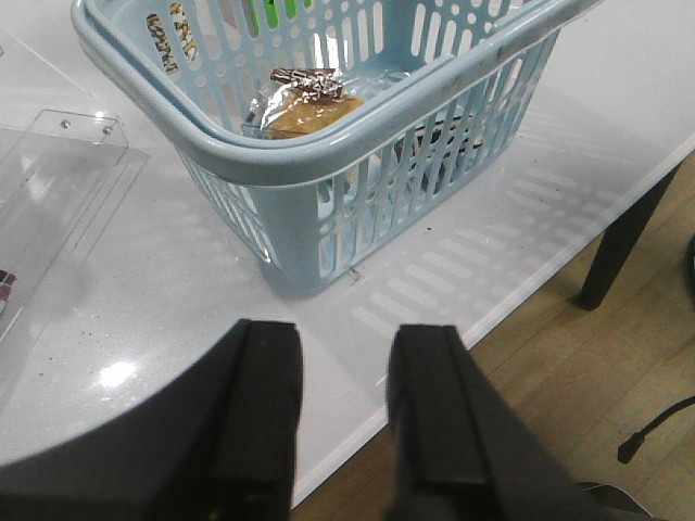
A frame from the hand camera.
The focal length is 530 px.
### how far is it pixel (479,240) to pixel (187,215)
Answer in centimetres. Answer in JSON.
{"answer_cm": 25.0}

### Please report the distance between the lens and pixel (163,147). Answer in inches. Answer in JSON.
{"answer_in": 20.3}

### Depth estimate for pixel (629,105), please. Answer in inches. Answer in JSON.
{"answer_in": 20.7}

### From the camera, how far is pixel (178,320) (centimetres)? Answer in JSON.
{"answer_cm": 40.5}

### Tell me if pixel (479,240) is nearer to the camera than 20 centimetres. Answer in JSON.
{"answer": false}

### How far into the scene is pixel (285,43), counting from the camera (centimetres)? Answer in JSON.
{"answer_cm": 46.1}

